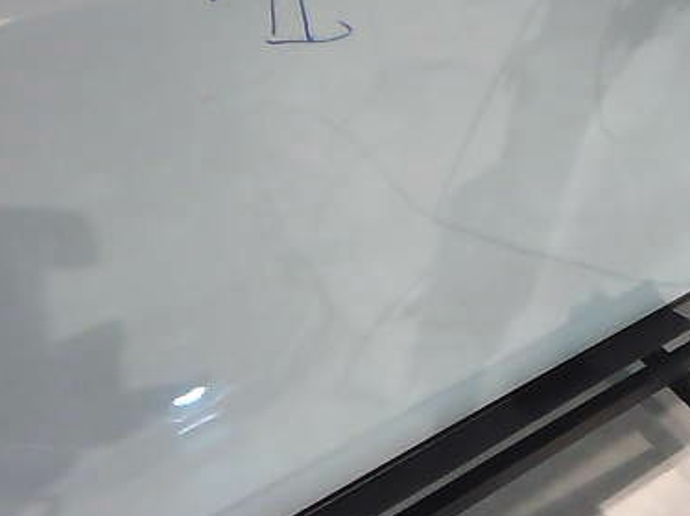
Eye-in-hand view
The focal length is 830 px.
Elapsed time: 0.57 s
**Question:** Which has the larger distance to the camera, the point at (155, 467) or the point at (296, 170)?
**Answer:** The point at (155, 467).

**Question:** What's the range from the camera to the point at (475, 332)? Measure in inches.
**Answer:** About 26.3 in.

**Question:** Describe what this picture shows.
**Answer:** A pale, shiny surface with some blue marks at the top, faint grey streaks and shadows, a bright glare spot, and black bars at the lower right.

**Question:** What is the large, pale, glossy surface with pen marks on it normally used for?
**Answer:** It is normally used for writing or drawing on with markers that can be wiped off.

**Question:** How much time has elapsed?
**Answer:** 0.57 s

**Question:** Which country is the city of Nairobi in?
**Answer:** Kenya

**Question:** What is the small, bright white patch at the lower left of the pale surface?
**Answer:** It is a reflection of light on the shiny surface.

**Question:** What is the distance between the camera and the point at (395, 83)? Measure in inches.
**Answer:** About 17.4 in.

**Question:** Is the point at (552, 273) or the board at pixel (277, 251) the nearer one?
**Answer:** The board at pixel (277, 251).

